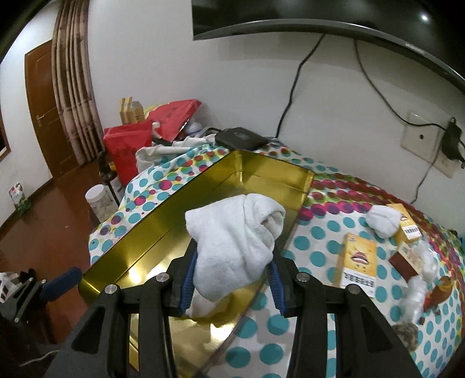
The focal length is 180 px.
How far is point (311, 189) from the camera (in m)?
0.320
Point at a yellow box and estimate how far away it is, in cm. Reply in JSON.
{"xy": [357, 263], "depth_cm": 16.4}
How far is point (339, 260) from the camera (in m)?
0.195
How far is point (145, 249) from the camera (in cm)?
21.3
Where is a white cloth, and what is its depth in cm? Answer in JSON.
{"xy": [234, 233], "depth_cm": 9.5}
